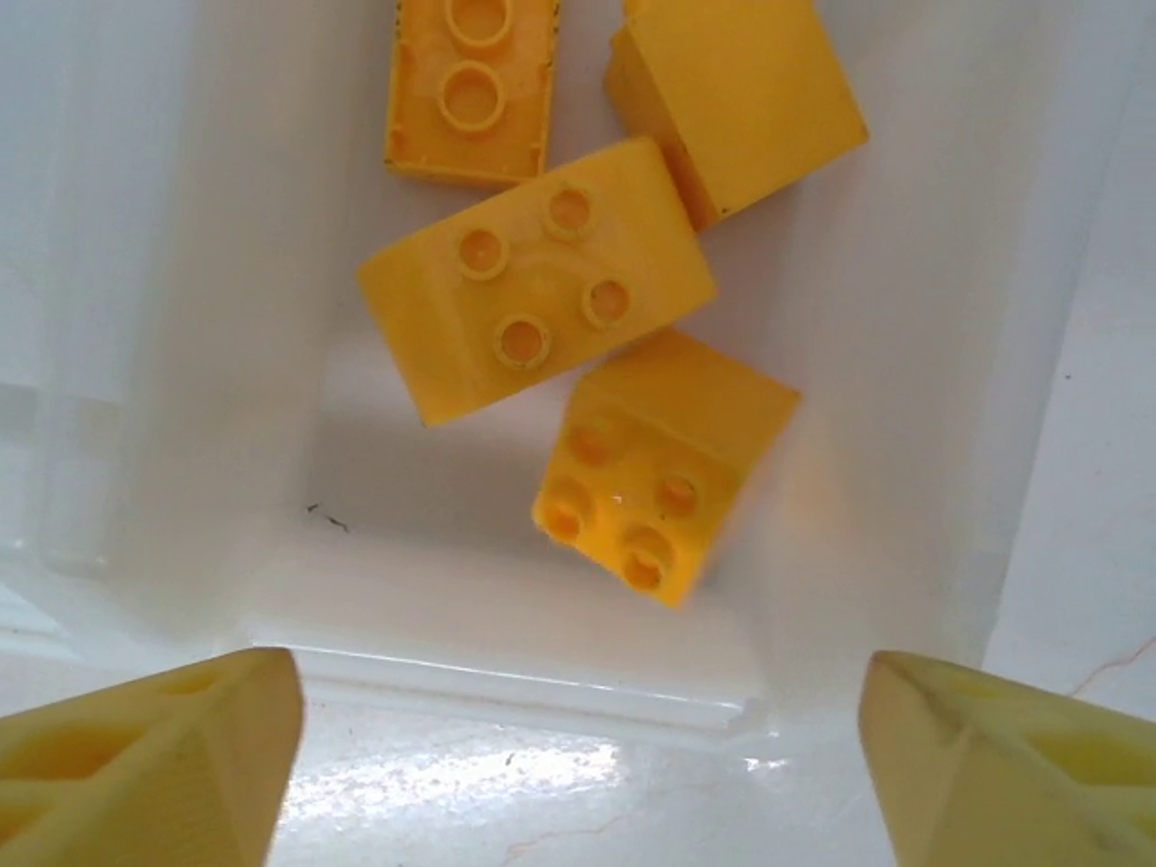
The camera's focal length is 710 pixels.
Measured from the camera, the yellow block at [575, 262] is 119 mm away.
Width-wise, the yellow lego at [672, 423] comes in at 33 mm.
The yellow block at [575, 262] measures 30 mm across.
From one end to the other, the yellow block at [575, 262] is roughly 56 mm.
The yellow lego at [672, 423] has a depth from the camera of 122 mm.
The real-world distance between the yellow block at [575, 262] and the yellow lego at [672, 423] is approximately 32 mm.
